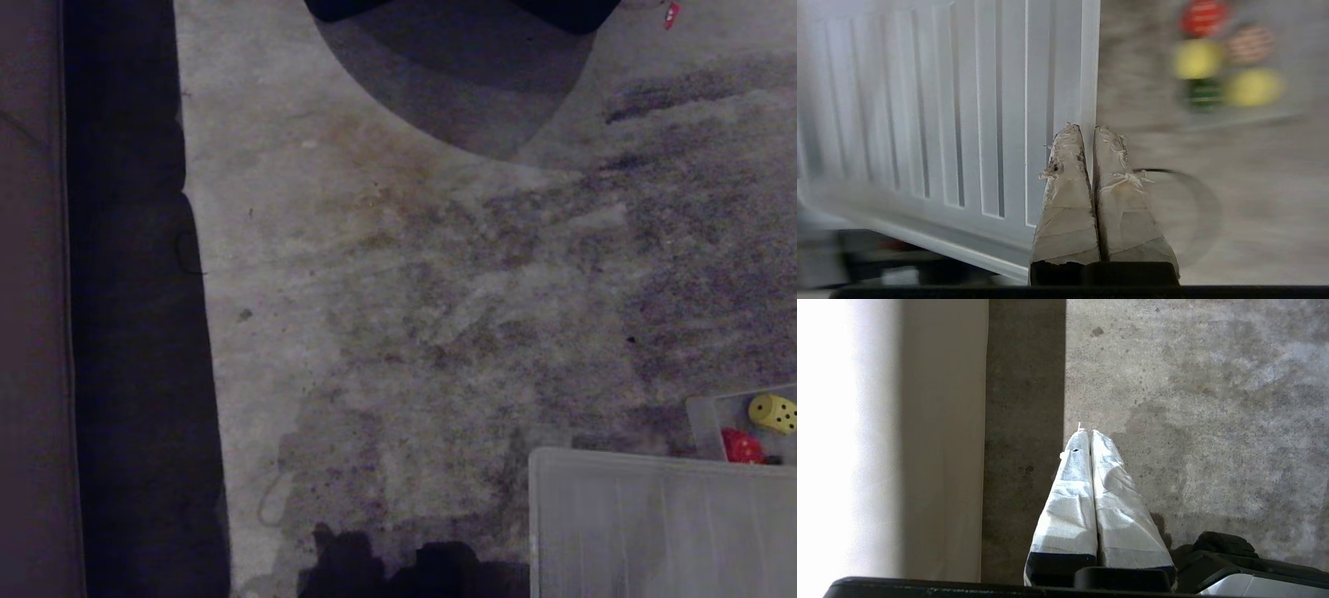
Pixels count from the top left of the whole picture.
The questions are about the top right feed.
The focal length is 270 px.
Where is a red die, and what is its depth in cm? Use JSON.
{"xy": [1205, 17], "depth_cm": 44.4}
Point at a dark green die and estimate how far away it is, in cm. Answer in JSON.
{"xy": [1202, 93], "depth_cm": 49.9}
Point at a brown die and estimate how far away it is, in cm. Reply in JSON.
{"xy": [1250, 43], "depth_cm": 45.1}
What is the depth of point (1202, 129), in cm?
52.9
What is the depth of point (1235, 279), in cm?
67.2
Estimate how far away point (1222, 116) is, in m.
0.51
